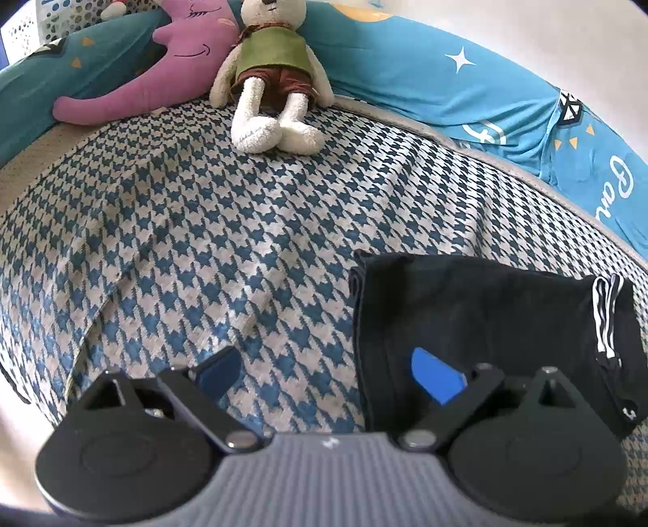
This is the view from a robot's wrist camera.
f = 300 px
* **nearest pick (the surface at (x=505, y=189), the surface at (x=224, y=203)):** The surface at (x=224, y=203)
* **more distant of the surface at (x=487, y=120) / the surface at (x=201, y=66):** The surface at (x=487, y=120)
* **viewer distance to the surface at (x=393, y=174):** 31.6 cm
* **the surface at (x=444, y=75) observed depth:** 36.5 cm
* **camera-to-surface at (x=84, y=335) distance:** 15.6 cm
